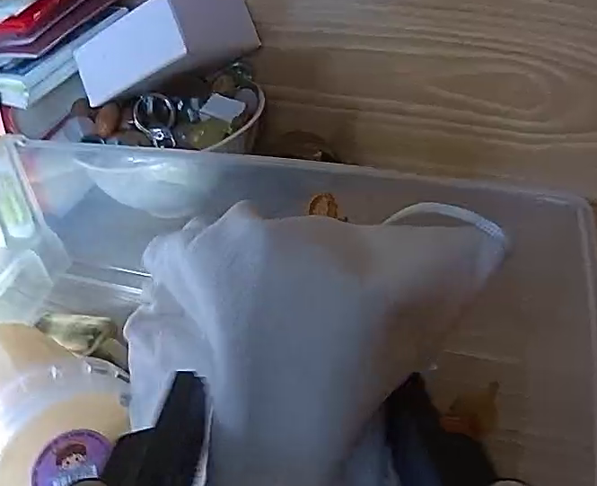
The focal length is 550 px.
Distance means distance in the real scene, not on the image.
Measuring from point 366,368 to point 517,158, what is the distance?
8.82 inches

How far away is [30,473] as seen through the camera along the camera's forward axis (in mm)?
133

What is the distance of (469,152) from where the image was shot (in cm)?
29.8

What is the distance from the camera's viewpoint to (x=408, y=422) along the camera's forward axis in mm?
97

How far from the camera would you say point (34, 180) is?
0.251 metres

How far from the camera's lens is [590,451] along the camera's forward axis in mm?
107

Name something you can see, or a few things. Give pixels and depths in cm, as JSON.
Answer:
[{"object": "white cloth pouch", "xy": [292, 338], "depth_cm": 10.9}]

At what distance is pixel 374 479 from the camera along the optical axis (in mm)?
102

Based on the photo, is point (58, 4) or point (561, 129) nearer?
point (58, 4)

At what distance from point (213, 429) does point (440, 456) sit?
0.152ft

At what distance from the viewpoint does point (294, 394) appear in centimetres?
10.5

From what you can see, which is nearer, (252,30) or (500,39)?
(500,39)

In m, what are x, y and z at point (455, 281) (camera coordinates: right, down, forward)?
(0.036, 0.009, 0.122)

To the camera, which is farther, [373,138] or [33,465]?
[373,138]

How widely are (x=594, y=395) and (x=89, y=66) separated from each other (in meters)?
0.265

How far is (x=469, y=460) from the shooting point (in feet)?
0.277

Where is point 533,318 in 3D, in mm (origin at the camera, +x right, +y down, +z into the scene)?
(93, 29, 203)
